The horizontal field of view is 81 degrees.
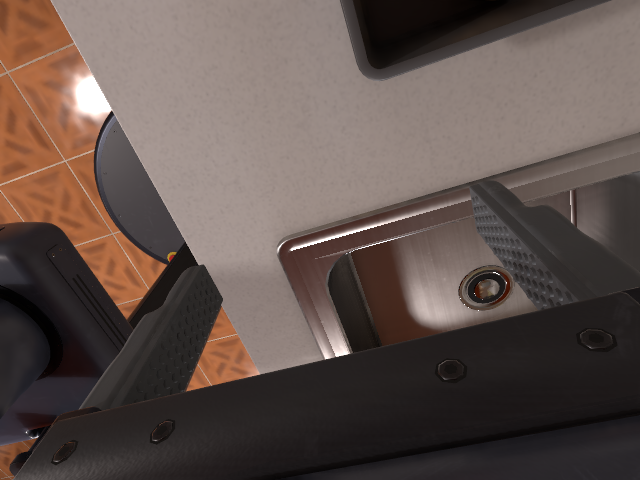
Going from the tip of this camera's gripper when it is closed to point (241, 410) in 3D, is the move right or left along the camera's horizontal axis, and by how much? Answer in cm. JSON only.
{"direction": "left", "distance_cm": 2.0}

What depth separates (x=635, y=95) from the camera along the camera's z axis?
333 mm

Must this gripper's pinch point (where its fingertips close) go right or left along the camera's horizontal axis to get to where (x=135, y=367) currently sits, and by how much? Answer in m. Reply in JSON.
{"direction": "left", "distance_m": 0.060}

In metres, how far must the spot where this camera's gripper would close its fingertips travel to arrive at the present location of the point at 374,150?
0.23

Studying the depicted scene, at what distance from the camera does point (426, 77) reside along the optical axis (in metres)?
0.33

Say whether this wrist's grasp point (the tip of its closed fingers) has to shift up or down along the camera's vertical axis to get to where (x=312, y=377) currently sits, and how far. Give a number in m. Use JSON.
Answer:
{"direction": "down", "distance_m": 0.021}

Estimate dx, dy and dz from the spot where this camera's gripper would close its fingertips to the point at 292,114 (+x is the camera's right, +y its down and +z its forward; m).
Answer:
(-0.032, -0.119, 0.193)

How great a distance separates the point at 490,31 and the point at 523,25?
0.02 m

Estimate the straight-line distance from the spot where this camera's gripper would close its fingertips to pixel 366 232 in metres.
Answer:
0.25

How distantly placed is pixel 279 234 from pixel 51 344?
32.7 centimetres

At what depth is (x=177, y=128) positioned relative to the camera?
35.9cm

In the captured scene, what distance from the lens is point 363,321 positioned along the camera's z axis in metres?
0.61

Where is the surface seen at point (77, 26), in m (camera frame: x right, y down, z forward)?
(-0.207, -0.182, 0.322)

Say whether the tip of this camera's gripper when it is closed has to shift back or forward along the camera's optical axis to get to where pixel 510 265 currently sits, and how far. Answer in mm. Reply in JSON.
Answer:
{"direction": "back", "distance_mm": 39}

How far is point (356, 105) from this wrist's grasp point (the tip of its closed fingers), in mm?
228

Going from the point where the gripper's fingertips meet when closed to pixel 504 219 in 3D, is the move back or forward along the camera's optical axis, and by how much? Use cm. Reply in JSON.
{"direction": "back", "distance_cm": 4.2}

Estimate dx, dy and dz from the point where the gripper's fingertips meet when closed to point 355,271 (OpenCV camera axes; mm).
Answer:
(52, 49, 469)

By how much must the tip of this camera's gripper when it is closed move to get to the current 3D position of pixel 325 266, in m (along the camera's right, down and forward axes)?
(0.000, 0.027, 0.265)

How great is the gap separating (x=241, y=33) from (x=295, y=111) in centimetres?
7.7

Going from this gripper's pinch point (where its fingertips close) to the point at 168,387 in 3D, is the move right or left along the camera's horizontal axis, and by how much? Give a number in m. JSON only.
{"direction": "left", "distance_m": 0.053}
